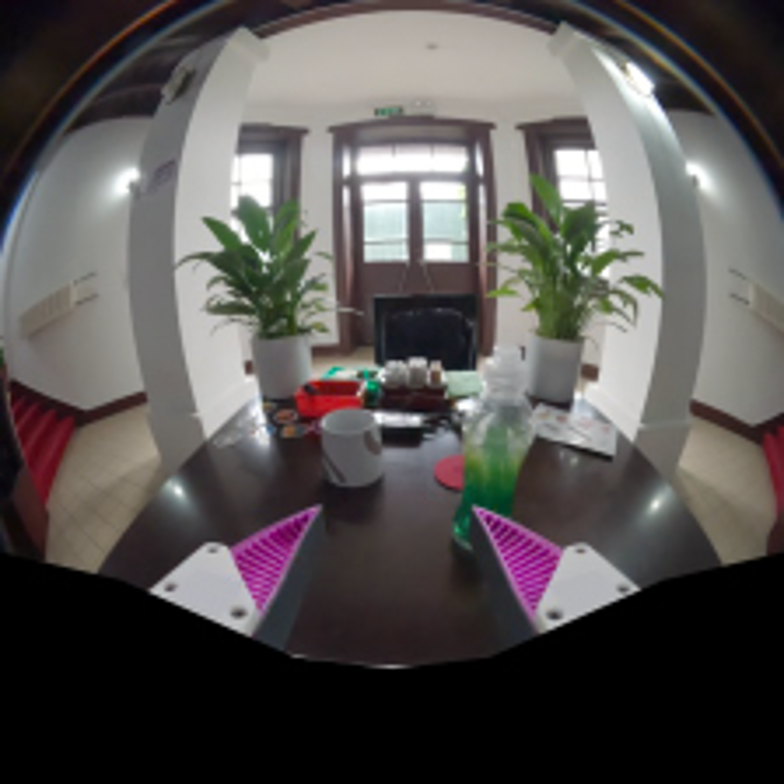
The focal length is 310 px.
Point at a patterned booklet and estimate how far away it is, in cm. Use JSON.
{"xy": [551, 421], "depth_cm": 59.2}
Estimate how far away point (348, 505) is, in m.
0.400
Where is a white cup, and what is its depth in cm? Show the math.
Position in the image: (348, 435)
Endpoints: (323, 448), (379, 448)
Apparent size = 379 - 323 = 56 px
Physical size ≈ 8.0 cm
Depth = focal length × physical size / apparent size = 310 × 8.0 / 56 = 44.3 cm
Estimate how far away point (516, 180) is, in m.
2.629
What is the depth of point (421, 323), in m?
1.139
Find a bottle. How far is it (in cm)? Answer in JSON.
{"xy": [498, 432], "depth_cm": 25.2}
